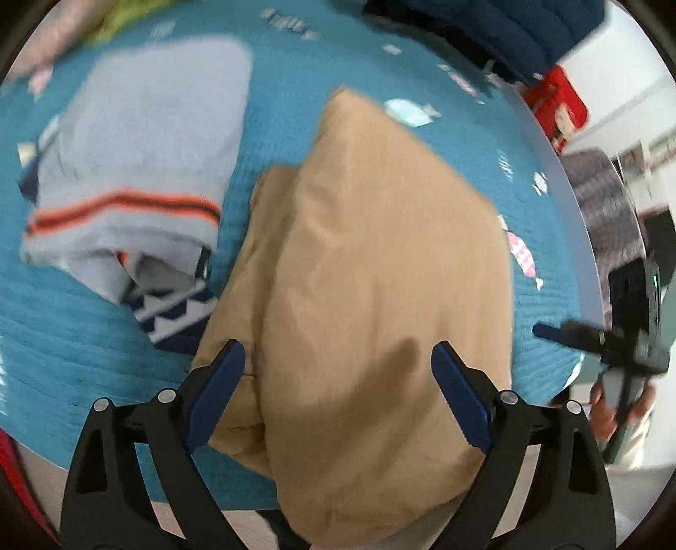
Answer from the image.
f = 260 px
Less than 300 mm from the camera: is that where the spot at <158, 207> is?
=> Yes.
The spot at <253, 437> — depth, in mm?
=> 110
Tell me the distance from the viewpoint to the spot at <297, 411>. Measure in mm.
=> 102
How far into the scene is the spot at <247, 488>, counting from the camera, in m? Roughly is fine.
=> 0.14
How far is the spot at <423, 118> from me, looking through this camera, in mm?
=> 361
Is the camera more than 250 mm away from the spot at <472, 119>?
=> Yes.
